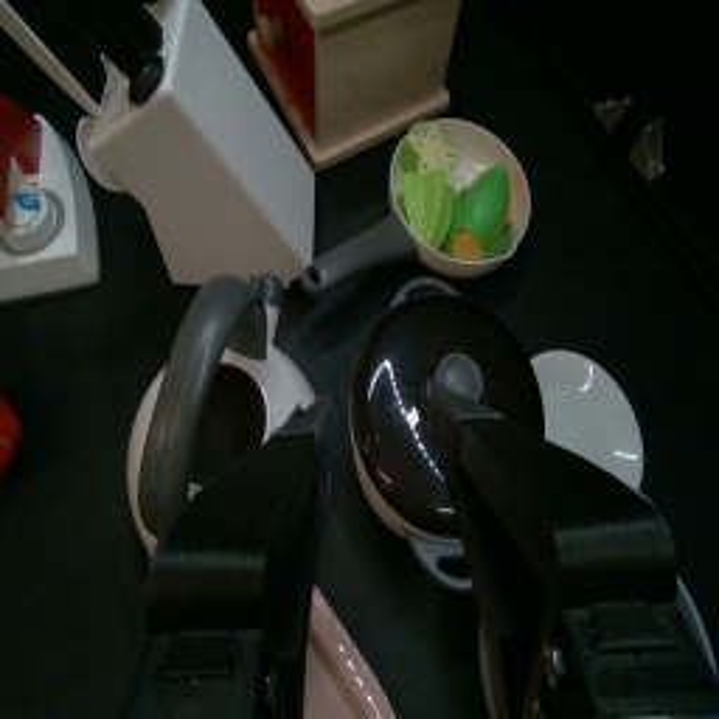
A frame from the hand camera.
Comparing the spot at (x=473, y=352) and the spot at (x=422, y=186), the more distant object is the spot at (x=422, y=186).
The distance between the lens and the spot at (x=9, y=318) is 31.6 cm.
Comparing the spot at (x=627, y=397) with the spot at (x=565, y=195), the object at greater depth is the spot at (x=565, y=195).
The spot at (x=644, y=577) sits 7.1 cm from the camera.
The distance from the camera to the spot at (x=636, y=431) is 31.7 cm.
